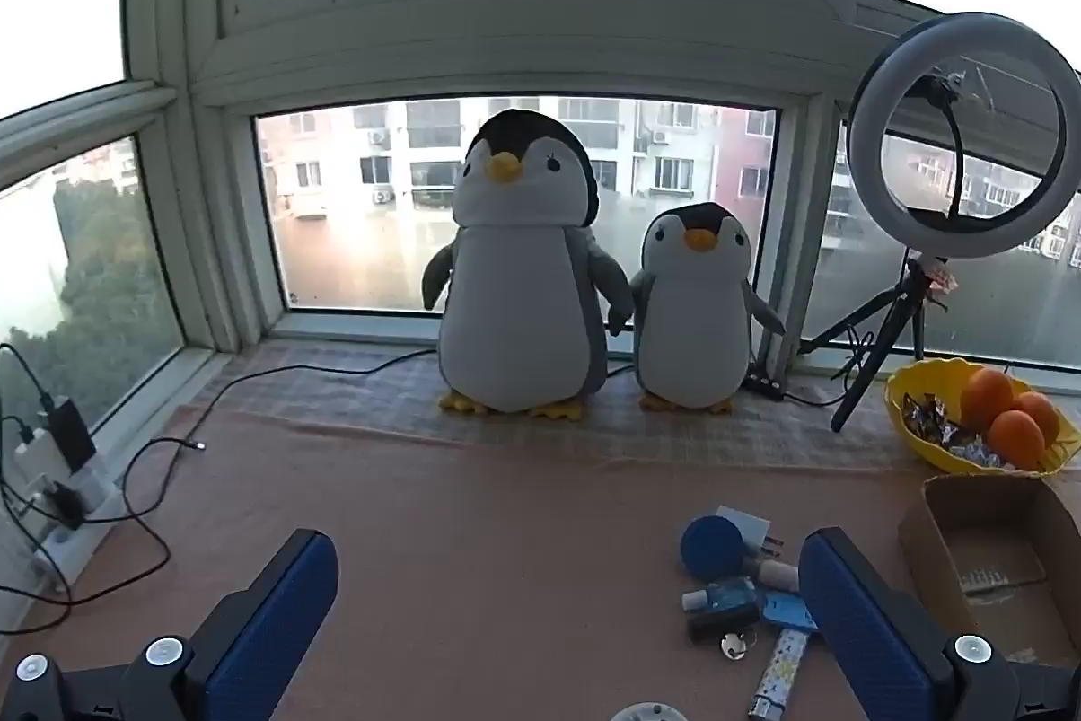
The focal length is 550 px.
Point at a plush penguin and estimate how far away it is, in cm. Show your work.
Position in the image: (522, 331)
Edges: (520, 410), (538, 113)
Apparent size = √((538 - 520)² + (410 - 113)²) = 298 px
True size ≈ 29.6 cm
Depth = focal length · true size / apparent size = 550 · 29.6 / 298 = 54.6 cm
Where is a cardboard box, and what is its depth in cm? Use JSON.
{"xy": [1000, 562], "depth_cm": 37.1}
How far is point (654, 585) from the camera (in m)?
0.395
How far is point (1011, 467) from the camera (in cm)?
44.3
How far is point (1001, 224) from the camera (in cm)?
40.4
